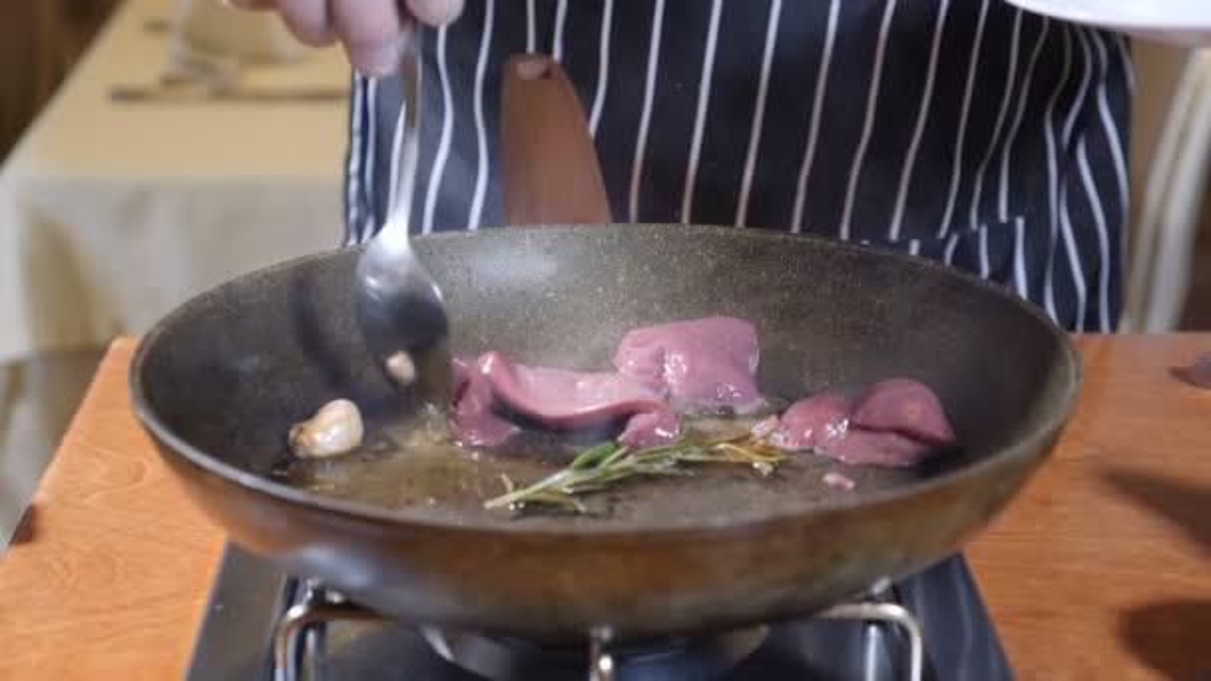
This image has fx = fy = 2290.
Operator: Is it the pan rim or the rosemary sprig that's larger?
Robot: pan rim
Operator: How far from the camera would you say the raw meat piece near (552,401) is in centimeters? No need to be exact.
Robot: 74
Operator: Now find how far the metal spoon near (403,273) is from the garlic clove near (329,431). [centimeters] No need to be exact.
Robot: 6
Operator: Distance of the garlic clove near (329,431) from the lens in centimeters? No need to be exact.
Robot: 72
